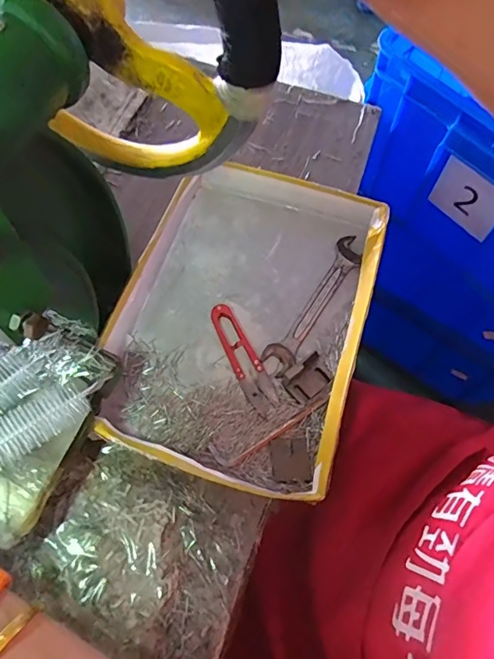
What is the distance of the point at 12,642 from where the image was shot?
25.1 cm

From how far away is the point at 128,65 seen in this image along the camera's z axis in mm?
321

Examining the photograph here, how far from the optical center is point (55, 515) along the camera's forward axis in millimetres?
376

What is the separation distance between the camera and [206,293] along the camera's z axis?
47.5cm

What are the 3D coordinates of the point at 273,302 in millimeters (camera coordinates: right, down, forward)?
(26, -27, 476)

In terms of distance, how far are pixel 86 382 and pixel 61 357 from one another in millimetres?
31

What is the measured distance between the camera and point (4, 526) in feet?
1.02

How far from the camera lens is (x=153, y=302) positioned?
18.55 inches

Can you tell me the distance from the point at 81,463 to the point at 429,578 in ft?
0.94

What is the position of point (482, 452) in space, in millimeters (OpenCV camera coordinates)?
(210, 109, 423)

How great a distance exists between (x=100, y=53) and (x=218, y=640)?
1.403 ft

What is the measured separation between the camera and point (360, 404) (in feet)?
1.71

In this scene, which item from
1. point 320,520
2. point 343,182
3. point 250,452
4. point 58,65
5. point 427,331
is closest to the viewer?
point 58,65

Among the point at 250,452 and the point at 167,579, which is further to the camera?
the point at 250,452

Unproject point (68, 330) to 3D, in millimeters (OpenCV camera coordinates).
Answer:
(-145, 1, 387)

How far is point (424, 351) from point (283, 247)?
679 millimetres

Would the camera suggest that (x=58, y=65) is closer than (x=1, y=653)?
No

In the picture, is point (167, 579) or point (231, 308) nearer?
point (167, 579)

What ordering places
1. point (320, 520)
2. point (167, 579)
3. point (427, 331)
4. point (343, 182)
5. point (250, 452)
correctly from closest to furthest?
point (167, 579), point (250, 452), point (320, 520), point (343, 182), point (427, 331)

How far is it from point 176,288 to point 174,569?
254 mm

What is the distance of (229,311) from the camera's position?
0.46m

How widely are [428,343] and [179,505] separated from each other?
2.616ft

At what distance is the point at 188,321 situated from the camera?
1.514ft
